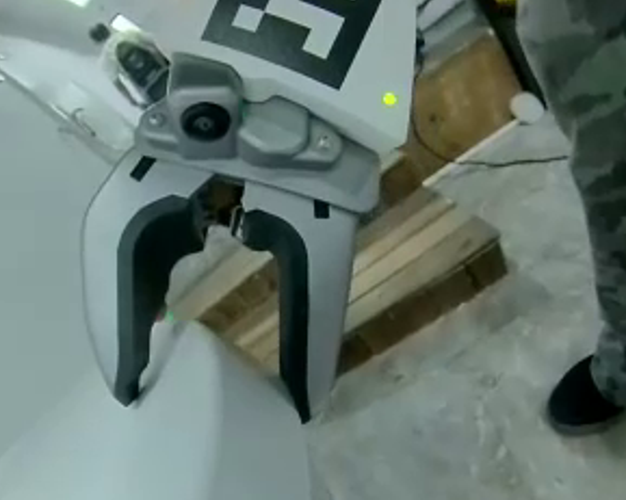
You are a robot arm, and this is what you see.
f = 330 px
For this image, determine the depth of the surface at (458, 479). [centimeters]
46.9 cm.
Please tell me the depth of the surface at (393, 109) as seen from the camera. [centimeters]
12.2 cm.
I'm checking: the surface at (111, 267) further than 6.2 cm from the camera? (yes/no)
Yes.
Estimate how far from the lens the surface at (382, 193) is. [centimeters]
101.6 cm.
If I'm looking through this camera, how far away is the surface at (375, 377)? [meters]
0.729 m.
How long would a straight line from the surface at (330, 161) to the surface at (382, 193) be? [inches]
35.7 in.
